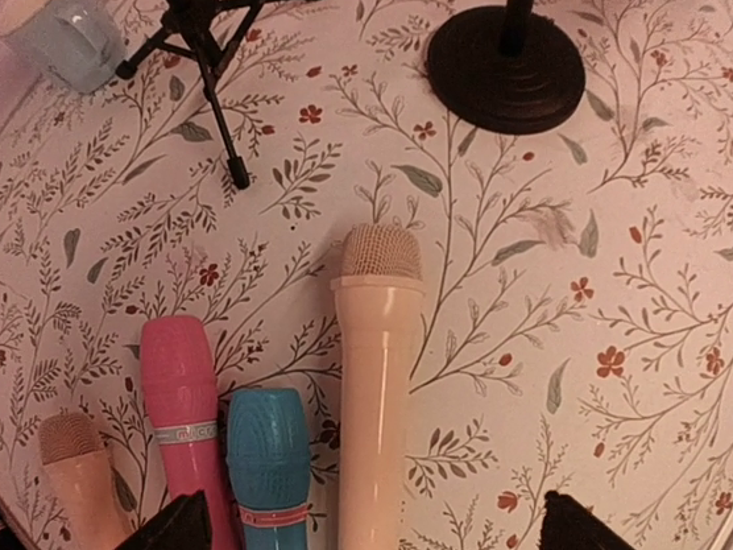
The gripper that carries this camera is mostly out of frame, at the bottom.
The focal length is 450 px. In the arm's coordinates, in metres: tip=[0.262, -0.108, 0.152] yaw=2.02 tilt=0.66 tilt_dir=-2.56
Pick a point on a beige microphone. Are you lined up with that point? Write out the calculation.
Beige microphone: pixel (376, 406)
Where the gripper would land if it went straight down: (399, 451)
Error right in the image ≈ -0.010 m
Error up in the image ≈ 0.023 m
Image right, in the arm's axes = (cos(yaw), sin(yaw)) = (cos(2.02), sin(2.02)) = (-0.434, 0.901)
Image up, in the arm's axes = (-sin(yaw), cos(yaw)) = (-0.901, -0.434)
Move = error right * image right + error up * image up = -0.010 * (-0.434, 0.901) + 0.023 * (-0.901, -0.434) = (-0.016, -0.019) m
Goal = tip + move = (0.262, -0.108) + (-0.016, -0.019) = (0.246, -0.127) m
Distance to move = sqrt((-0.016)^2 + (-0.019)^2) = 0.025 m
Lined up (within 0.02 m)? 0.025 >= 0.02, so no
